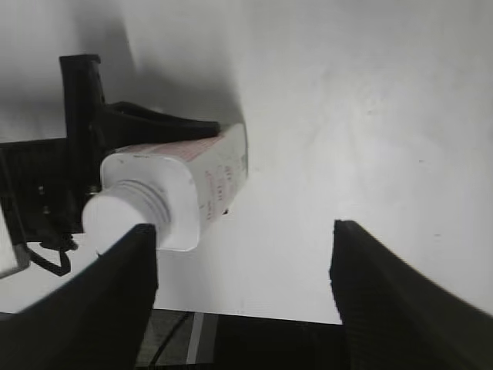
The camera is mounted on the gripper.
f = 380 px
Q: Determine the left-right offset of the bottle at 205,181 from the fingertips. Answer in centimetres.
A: The left-right offset of the bottle at 205,181 with respect to the end effector is 2.0 centimetres left.
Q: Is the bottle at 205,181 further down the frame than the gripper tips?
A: No.
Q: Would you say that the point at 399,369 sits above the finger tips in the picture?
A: No.
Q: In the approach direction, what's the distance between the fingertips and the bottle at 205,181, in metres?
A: The approach-axis offset between the TCP and the bottle at 205,181 is 0.091 metres.
